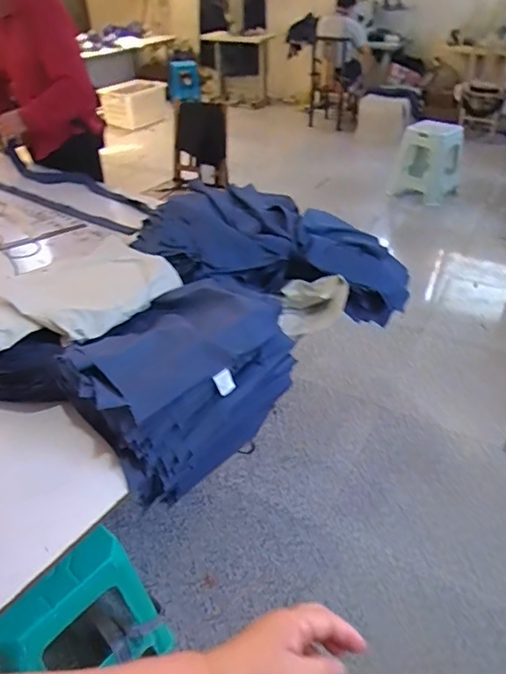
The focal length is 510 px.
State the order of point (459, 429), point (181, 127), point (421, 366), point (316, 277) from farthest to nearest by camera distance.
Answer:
point (181, 127) > point (421, 366) > point (459, 429) > point (316, 277)

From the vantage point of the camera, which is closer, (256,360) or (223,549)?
(256,360)

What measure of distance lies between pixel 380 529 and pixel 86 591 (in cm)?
94.8

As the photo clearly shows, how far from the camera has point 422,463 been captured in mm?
1824

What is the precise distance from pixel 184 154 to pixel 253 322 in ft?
6.800

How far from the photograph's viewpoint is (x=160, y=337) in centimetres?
92.3

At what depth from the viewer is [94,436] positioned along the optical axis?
89.1 centimetres

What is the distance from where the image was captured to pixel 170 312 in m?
1.019

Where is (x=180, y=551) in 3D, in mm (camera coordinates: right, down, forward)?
(-221, 656, 1561)

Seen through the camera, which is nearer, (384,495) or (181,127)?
(384,495)

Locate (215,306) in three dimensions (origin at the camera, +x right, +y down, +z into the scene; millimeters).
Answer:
(-76, -61, 1035)

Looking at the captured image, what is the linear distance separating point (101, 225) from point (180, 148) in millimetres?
1350

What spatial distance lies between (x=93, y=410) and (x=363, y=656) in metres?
1.011

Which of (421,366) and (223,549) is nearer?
(223,549)

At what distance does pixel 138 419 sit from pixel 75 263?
1.819ft

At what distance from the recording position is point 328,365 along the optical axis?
222.4 centimetres

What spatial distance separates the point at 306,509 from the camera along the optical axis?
167.7cm

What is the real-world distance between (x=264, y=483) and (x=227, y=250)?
0.933 meters

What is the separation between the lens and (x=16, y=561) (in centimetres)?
86.7

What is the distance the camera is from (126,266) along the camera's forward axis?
1180 mm

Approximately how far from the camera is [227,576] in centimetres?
151.2

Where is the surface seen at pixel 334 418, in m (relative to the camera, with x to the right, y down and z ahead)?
(0.315, 0.315, 1.980)

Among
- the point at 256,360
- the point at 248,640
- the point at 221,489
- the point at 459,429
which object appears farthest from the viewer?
the point at 459,429
